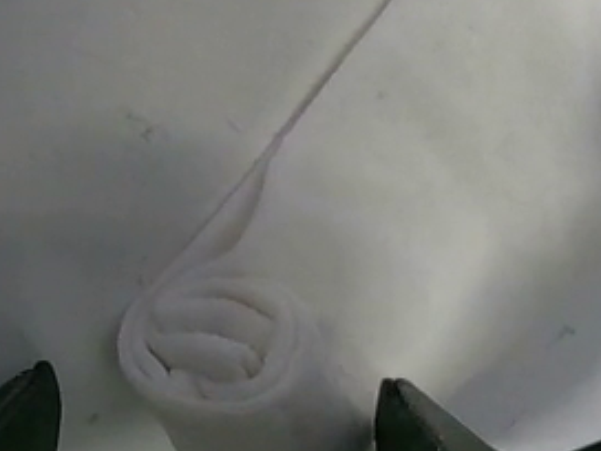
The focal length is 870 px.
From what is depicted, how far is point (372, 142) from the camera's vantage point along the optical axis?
0.566 feet

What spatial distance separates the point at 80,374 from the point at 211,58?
61 millimetres

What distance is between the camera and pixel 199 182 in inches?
6.01

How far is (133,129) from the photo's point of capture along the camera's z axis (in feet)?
0.464

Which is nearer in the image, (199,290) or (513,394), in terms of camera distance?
(199,290)

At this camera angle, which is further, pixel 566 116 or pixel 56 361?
pixel 566 116

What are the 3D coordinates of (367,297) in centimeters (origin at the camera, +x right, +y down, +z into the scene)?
(1.4, 1.6, 18.8)

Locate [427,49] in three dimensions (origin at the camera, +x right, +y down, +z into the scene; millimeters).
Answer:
(24, -34, 171)

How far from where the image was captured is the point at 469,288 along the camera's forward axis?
0.206 meters

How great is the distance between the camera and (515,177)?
0.200 metres

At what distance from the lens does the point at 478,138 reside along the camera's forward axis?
0.189m

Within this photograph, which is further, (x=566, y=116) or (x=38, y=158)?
(x=566, y=116)

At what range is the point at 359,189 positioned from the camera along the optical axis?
0.175 m

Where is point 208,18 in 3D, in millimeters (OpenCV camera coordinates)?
(-15, -33, 141)

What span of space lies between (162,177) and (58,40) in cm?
3.0

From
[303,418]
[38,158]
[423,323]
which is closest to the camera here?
[38,158]

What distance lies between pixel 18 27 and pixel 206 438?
7.5 centimetres

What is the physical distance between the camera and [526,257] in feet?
0.701

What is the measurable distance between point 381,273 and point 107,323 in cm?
6.3

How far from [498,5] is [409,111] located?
28 millimetres

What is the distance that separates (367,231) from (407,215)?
0.011 meters

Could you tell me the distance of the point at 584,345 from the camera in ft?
0.821

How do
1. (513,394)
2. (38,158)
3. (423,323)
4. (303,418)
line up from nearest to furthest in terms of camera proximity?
(38,158) → (303,418) → (423,323) → (513,394)
